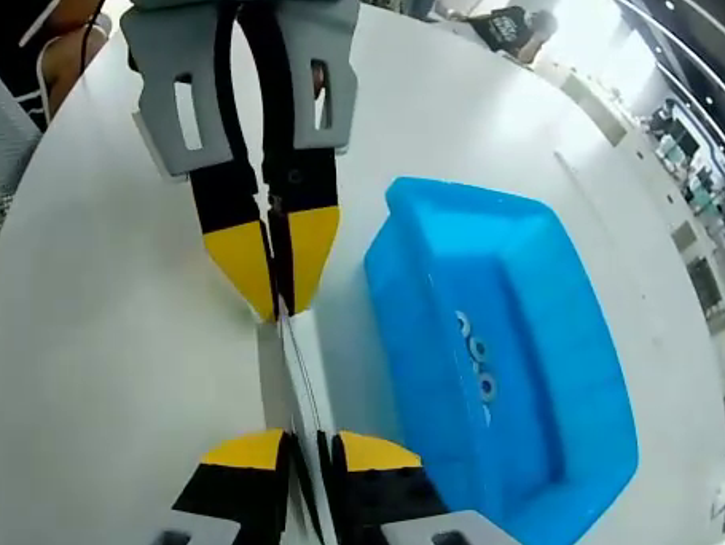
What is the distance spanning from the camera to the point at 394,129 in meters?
0.259

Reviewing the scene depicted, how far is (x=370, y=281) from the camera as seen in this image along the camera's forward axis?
0.538ft

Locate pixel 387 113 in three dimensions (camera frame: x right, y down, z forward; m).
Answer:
(0.026, -0.137, 0.271)

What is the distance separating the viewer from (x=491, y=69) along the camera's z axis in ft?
1.802

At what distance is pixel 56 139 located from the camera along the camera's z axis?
0.462 feet

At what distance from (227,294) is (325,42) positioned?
11.0cm

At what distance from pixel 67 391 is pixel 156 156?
3.89 inches

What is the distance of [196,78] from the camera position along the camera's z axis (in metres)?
0.084

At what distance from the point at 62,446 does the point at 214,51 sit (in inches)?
6.06

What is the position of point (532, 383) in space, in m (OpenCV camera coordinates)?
(0.103, 0.063, 0.175)

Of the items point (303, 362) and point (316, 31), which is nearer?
point (316, 31)

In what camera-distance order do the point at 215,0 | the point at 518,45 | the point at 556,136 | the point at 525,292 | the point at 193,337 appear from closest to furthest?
the point at 215,0 < the point at 193,337 < the point at 525,292 < the point at 556,136 < the point at 518,45

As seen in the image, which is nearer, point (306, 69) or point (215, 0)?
point (215, 0)

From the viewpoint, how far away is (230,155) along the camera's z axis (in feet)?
0.325

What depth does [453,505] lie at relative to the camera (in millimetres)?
100

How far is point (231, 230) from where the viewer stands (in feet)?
0.355

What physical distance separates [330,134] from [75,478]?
0.164 m

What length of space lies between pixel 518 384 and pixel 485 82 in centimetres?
48.7

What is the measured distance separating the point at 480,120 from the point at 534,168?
0.270 feet

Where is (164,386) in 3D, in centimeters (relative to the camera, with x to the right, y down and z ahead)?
(-7.5, 4.4, 10.9)

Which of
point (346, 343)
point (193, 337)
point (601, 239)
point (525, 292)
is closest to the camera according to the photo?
point (193, 337)

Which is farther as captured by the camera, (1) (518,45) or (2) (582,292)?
(1) (518,45)

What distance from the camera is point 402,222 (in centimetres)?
13.1
